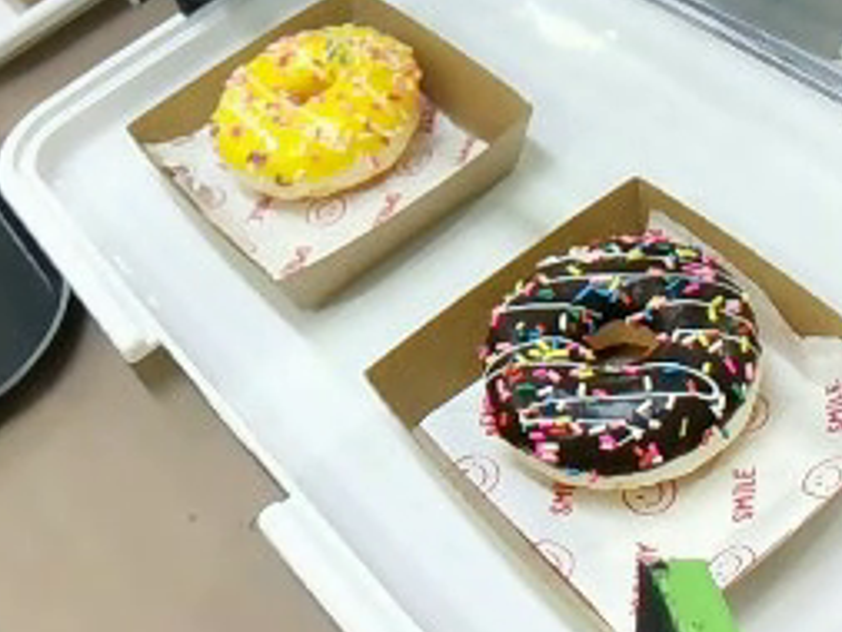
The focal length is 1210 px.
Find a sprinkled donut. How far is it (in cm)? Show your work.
Position in the image: (590, 414)
Endpoints: (484, 359), (757, 359)
Span in pixels = 757 - 484 = 273 px
True span ~ 8.9 cm
Depth = focal length * true span / span in pixels = 1210 * 8.9 / 273 = 39.4 cm
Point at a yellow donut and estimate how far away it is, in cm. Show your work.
Position in the image: (324, 108)
Endpoints: (214, 139), (418, 88)
Span in pixels = sqrt((418 - 214)**2 + (139 - 88)**2) = 210 px
True span ~ 9.2 cm
Depth = focal length * true span / span in pixels = 1210 * 9.2 / 210 = 53.0 cm
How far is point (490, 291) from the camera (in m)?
0.42
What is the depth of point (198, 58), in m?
0.59
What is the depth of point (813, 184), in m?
0.45
